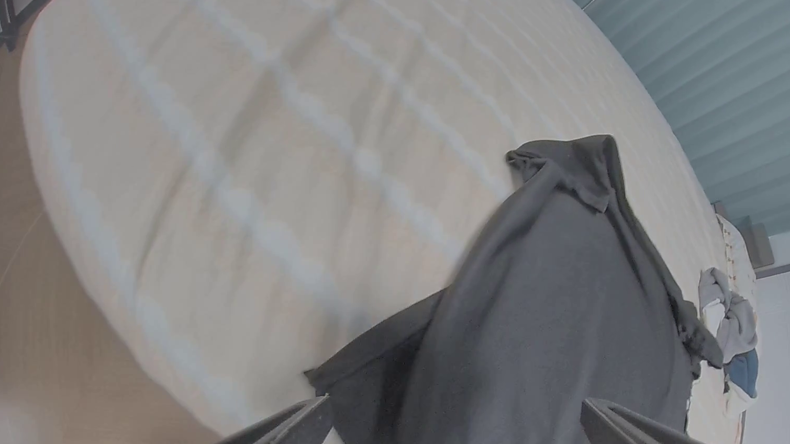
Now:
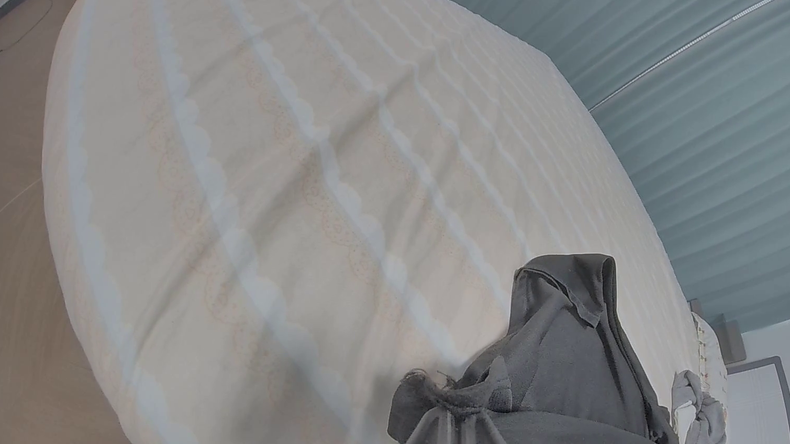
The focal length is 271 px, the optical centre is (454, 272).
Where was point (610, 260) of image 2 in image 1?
[610, 138]
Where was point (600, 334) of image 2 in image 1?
[611, 221]
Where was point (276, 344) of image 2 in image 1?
[257, 243]
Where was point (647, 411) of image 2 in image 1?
[672, 305]
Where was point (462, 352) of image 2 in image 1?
[452, 233]
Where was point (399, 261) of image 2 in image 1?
[371, 152]
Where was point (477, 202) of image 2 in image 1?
[452, 92]
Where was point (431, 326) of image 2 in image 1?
[414, 210]
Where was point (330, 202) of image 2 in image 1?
[293, 110]
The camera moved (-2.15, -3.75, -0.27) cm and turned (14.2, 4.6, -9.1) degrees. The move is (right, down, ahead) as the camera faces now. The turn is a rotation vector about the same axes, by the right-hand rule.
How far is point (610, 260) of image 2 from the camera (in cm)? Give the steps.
Same point in image 1: (610, 138)
Lens distortion: too large to triangulate
Depth by eye ~ 29.2 cm
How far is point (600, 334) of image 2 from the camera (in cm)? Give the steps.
Same point in image 1: (611, 221)
Lens distortion: too large to triangulate
Depth by eye ~ 31.3 cm
